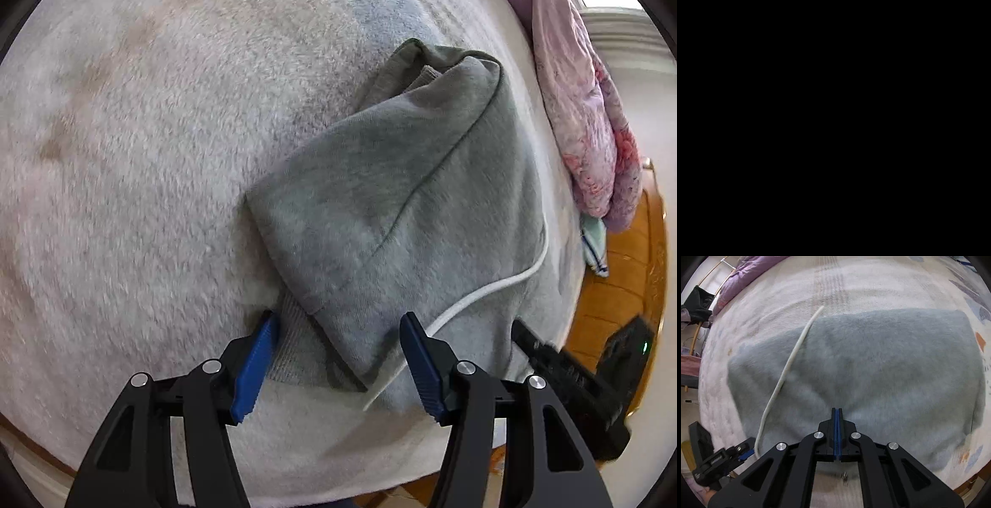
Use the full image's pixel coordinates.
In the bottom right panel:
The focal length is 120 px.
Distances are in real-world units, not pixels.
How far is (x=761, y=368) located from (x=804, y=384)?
0.077 m

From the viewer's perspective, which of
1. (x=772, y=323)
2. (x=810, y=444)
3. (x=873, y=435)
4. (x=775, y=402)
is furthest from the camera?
(x=772, y=323)

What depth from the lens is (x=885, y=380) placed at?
0.122m

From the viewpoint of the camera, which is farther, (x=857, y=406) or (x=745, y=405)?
(x=745, y=405)

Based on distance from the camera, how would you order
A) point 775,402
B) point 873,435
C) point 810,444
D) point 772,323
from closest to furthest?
1. point 810,444
2. point 873,435
3. point 775,402
4. point 772,323

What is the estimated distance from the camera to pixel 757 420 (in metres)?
0.148

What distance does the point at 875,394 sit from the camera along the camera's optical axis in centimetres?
12.2

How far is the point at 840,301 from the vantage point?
0.161 meters

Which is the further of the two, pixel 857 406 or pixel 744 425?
pixel 744 425

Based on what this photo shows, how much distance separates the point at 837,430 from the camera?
3.41 inches

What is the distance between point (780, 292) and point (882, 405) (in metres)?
0.325

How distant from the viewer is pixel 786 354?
0.146 metres

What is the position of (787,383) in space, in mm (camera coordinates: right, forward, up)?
(-61, 142, -2)

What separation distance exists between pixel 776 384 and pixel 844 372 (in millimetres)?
92

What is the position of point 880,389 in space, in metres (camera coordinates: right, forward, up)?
(0.049, 0.122, -0.009)

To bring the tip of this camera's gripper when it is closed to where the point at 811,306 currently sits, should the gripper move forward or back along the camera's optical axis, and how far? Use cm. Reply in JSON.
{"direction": "forward", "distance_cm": 4.4}

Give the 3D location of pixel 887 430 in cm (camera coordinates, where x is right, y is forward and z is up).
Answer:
(5.5, 11.0, -5.2)

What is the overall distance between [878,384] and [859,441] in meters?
0.072

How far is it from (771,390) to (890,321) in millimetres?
184

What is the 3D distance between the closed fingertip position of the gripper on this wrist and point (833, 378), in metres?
0.040

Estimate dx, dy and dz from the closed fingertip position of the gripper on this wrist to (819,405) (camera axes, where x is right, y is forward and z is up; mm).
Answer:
(-20, 1, 9)

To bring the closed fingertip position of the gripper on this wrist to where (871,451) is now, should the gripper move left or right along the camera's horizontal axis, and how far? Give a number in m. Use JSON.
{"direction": "right", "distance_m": 0.020}

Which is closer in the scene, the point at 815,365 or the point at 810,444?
the point at 810,444

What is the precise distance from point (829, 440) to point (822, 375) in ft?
0.249

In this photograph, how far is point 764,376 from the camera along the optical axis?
148 mm

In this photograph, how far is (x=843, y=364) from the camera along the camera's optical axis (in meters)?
0.131

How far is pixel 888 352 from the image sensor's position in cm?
12.4
